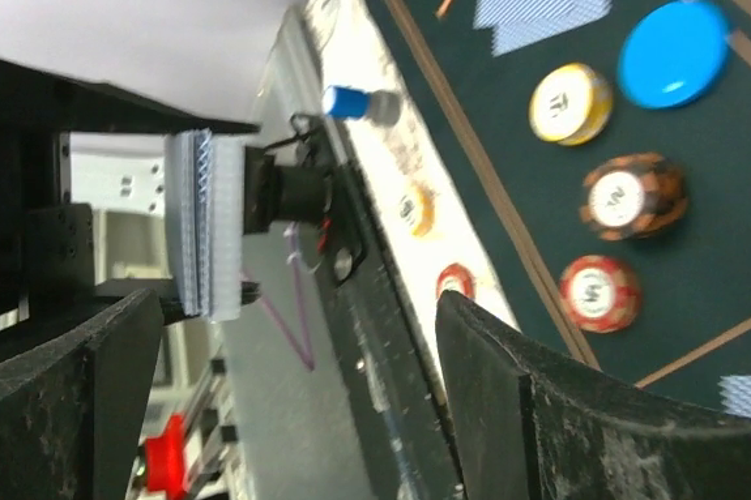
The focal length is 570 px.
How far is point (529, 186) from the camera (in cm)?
35.6
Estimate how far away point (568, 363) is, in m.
0.094
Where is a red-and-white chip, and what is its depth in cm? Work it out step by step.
Pixel: (600, 286)
Opposite edges: (560, 294), (639, 294)
Span in pixels = 639 - 560 = 79 px
Real span ~ 4.0 cm
Depth = focal length * real span / span in pixels = 570 * 4.0 / 79 = 28.9 cm
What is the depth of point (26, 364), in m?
0.094
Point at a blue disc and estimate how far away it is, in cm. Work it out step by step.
Pixel: (677, 47)
Opposite edges: (622, 53), (728, 53)
Span in pixels = 728 - 622 = 106 px
Real span ~ 4.8 cm
Depth = focal length * real span / span in pixels = 570 * 4.8 / 106 = 25.8 cm
